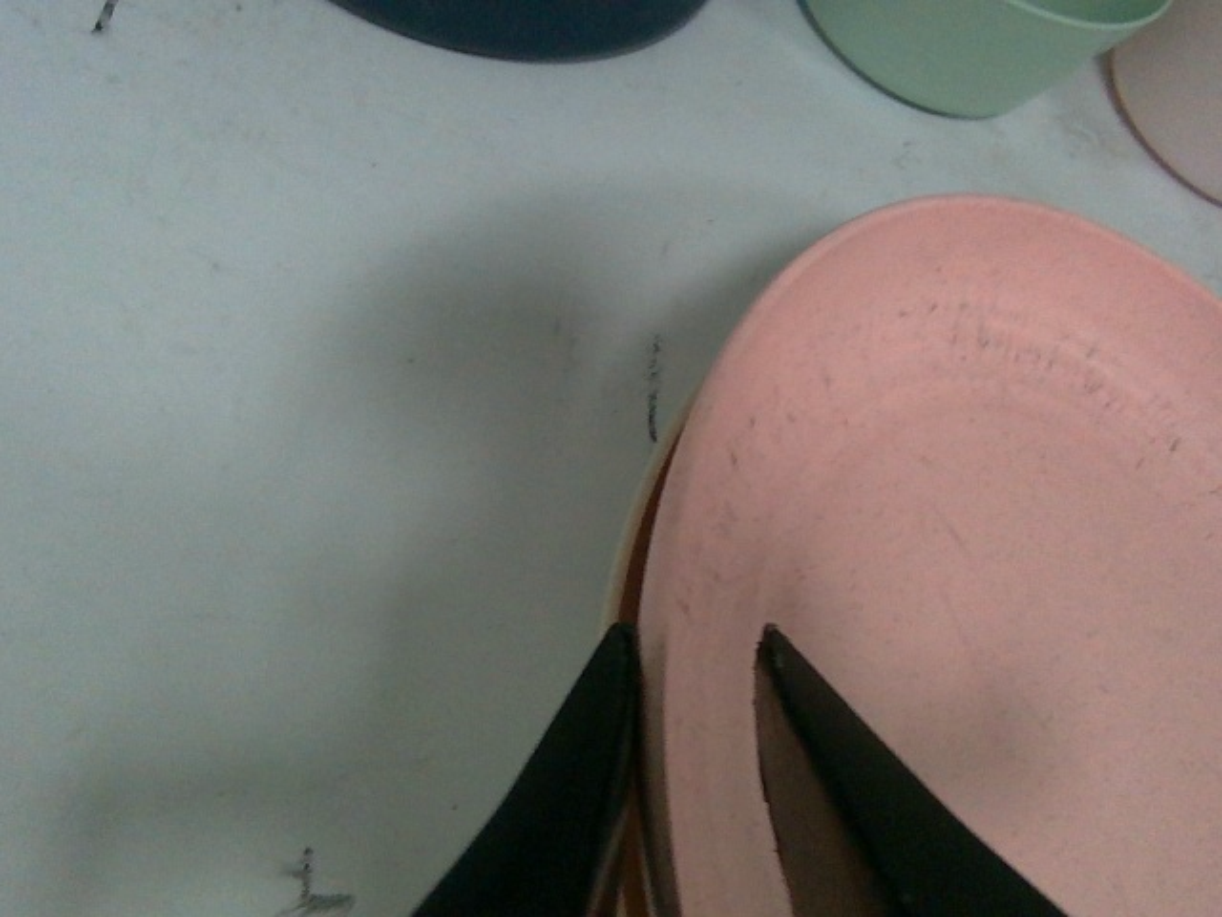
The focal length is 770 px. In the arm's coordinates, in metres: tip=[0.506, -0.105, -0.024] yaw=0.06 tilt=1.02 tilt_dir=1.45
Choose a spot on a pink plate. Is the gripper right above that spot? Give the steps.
Pink plate: pixel (948, 463)
Spot straight below the gripper: (677, 630)
Offset right in the picture ≈ 0.078 m
Offset up in the picture ≈ 0.051 m
Picture right, in the arm's axes = (cos(yaw), sin(yaw)) = (cos(0.06), sin(0.06)) = (0.998, 0.060)
Picture up, in the arm's axes = (-sin(yaw), cos(yaw)) = (-0.060, 0.998)
Move = offset right × picture right + offset up × picture up = 0.078 × (0.998, 0.060) + 0.051 × (-0.060, 0.998) = (0.075, 0.056) m
Target = tip + move = (0.506, -0.105) + (0.075, 0.056) = (0.581, -0.049) m
Length of the move = √(0.075² + 0.056²) = 0.094 m
Lined up (within 0.02 m)? 0.094 ≥ 0.02, so no
